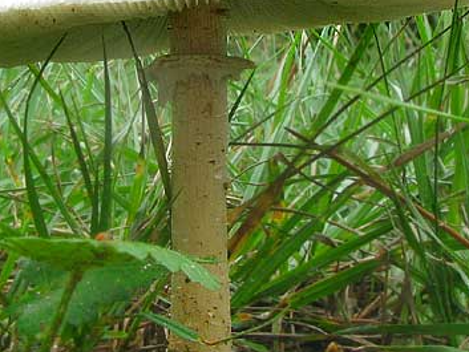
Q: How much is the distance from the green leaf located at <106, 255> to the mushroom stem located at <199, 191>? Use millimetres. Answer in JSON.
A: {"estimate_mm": 94}
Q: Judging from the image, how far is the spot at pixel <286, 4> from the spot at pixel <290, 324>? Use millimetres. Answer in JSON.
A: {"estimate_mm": 114}
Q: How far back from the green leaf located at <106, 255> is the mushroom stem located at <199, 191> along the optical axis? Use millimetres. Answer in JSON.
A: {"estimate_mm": 90}
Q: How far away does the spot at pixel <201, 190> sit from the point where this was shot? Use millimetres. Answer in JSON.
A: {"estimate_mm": 380}
